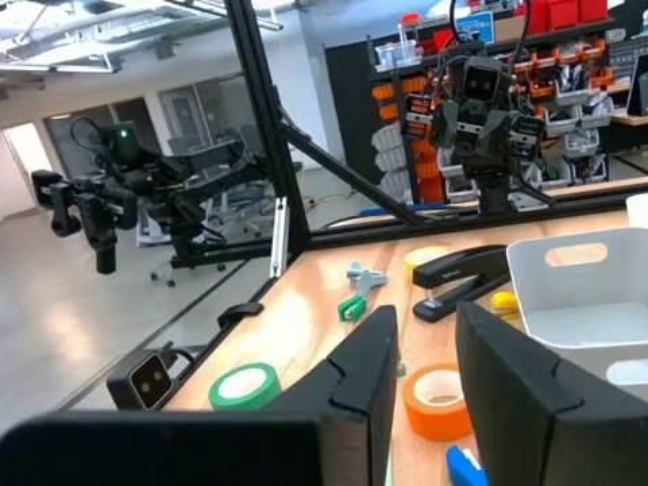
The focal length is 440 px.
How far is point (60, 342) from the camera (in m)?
2.804
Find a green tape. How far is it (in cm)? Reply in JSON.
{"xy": [247, 386], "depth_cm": 39.6}
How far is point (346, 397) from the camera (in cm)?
6.1
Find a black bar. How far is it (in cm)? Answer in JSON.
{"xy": [294, 137], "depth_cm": 73.9}
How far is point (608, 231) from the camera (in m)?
0.422
